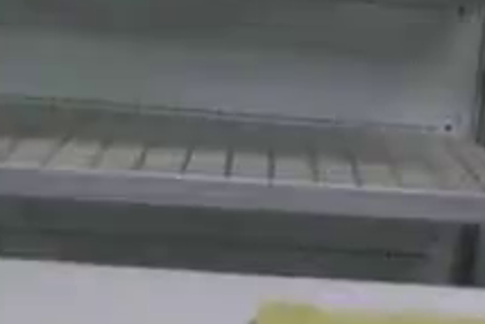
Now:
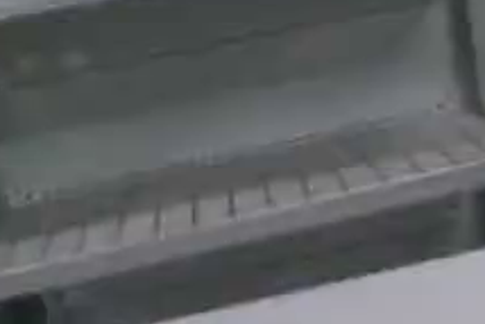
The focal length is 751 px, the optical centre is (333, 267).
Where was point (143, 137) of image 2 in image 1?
[121, 64]
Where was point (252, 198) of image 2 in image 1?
[215, 162]
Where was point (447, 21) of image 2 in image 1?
[482, 40]
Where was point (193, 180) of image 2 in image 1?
[159, 125]
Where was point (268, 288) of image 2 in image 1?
[210, 267]
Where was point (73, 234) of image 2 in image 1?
[3, 142]
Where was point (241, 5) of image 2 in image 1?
out of view
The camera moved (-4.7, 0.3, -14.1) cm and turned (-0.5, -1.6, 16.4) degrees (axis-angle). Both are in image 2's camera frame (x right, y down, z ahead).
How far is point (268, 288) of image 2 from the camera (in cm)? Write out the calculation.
In image 1: (210, 267)
Lens distortion: small
Corrected for the turn = (210, 267) rotated by (0.5, 1.6, -16.4) degrees = (235, 292)
Parallax in x = 235 - 268 = -33 px
Pixels from centre = 235 - 333 = -98 px
Depth = (focal length * move right - pixels from centre * move ahead) / parallax = (751 * (-4.7) - (-98) * (-14.1)) / (-33) = (-3529.7 - 1381.8) / (-33) = -4911.5 / (-33) = 148.8 cm
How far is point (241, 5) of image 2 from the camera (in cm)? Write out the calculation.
In image 1: out of view, so can't triangulate
Depth by eye: about 132.0 cm
